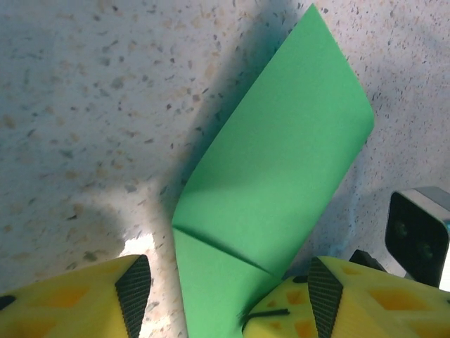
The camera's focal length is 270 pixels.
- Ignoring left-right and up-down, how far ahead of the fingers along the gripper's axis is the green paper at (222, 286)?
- about 0.022m
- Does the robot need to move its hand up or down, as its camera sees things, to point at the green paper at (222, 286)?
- down
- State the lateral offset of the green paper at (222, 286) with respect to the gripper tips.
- 0.003m left
